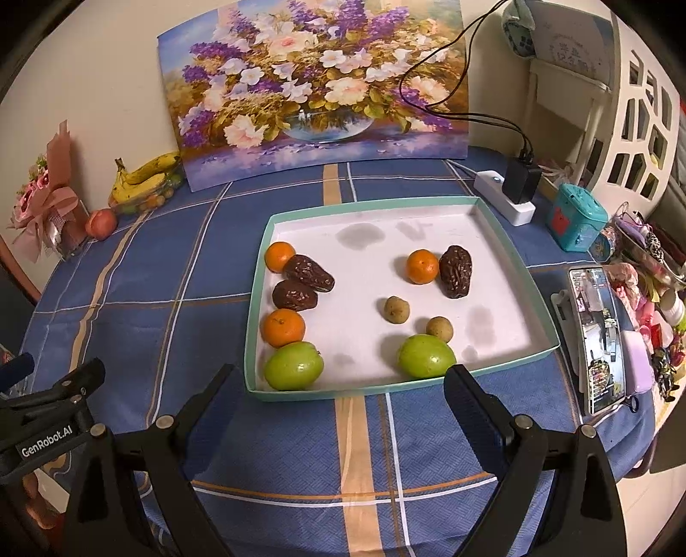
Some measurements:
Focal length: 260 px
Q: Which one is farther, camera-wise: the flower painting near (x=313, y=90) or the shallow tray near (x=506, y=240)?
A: flower painting
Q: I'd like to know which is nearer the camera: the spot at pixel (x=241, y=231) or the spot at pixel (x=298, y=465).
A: spot at pixel (x=298, y=465)
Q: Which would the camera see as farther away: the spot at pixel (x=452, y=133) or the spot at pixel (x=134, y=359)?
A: spot at pixel (x=452, y=133)
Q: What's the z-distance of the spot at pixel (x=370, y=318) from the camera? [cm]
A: 25.6
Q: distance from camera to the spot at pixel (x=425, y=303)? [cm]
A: 26.0
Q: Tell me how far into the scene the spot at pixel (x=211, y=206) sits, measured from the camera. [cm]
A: 41.4
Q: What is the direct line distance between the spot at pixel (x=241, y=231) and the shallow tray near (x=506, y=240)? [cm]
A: 35.9
